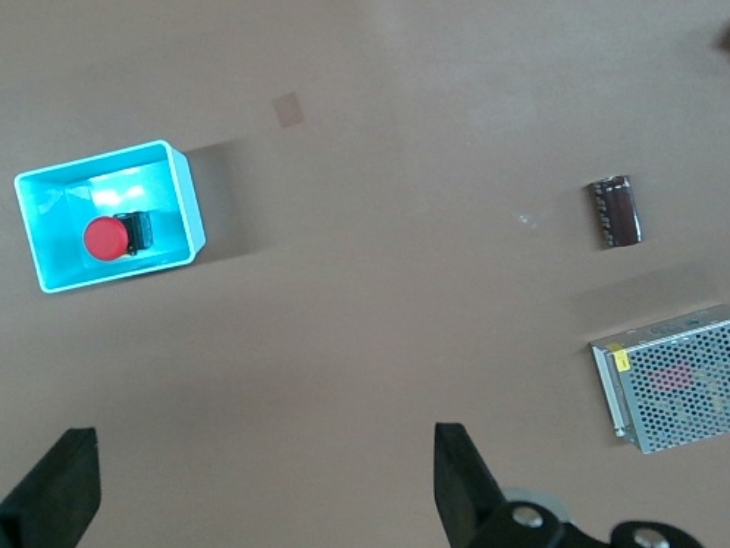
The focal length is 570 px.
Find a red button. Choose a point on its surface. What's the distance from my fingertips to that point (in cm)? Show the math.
Where the fingertips would meet: pixel (269, 439), depth ≈ 16.4 cm
Red button: pixel (106, 235), depth ≈ 48.5 cm
Ahead = object depth - fingertip depth = 48.5 - 16.4 = 32.1 cm
Right of the fingertips ≈ -16.0 cm
Down from the fingertips ≈ -5.2 cm
Total distance = √(ahead² + right² + down²) = √(32.1² + (-16.0)² + (-5.2)²) = 36.2 cm
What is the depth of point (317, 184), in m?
0.55
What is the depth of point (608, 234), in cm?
51.9
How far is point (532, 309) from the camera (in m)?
0.54
